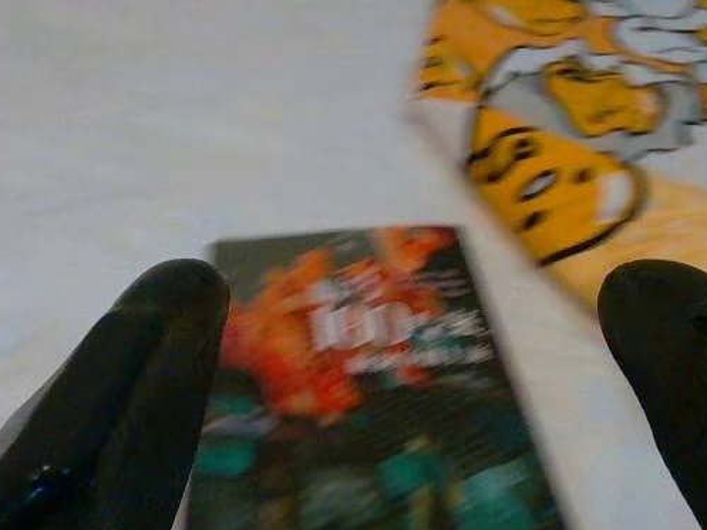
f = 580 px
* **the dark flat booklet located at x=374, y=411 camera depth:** 23.8 centimetres.
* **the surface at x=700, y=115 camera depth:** 44.5 centimetres.
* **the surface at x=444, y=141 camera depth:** 38.4 centimetres.
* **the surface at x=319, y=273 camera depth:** 29.3 centimetres.
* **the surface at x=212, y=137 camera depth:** 38.2 centimetres.
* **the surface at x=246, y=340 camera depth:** 25.9 centimetres.
